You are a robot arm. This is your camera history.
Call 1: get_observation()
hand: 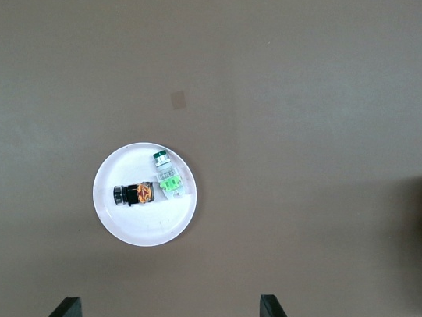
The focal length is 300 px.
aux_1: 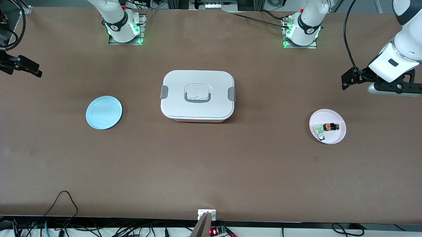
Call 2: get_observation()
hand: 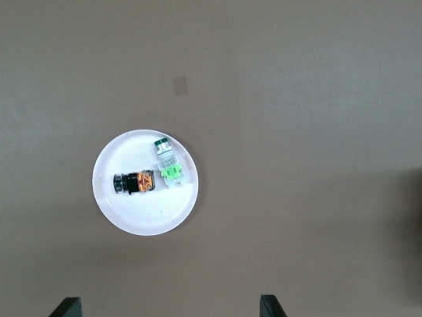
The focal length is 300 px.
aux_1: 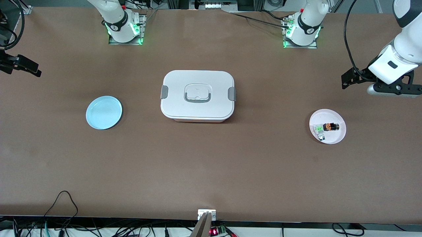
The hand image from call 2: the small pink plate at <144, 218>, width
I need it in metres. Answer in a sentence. Measured across, the small pink plate at <144, 218> comes to 0.186 meters.
